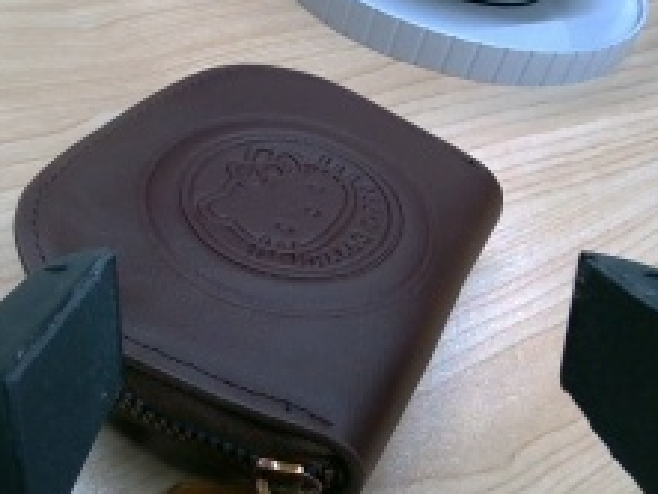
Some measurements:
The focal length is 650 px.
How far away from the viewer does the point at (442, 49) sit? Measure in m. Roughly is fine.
0.24m
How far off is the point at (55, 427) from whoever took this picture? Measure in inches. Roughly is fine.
3in
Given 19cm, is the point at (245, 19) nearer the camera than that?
No
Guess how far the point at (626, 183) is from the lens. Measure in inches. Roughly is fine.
9in
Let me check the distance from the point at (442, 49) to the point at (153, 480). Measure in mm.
185mm
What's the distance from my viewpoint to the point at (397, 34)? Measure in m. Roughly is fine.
0.24m
